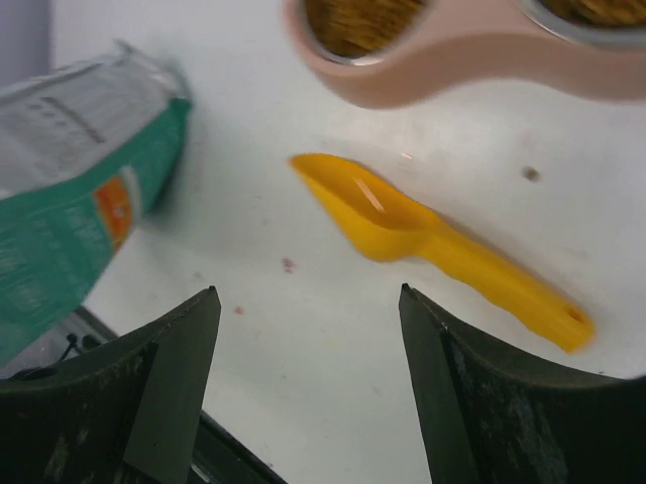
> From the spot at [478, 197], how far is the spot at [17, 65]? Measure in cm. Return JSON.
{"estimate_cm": 75.3}
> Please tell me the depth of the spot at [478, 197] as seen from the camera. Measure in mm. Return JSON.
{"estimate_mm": 271}
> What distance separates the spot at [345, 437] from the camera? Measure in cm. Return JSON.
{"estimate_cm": 36.7}
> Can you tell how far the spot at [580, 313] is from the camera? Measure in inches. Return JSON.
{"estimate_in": 9.2}
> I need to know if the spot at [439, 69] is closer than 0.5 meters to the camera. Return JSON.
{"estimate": true}
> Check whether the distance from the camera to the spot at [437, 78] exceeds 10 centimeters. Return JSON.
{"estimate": true}
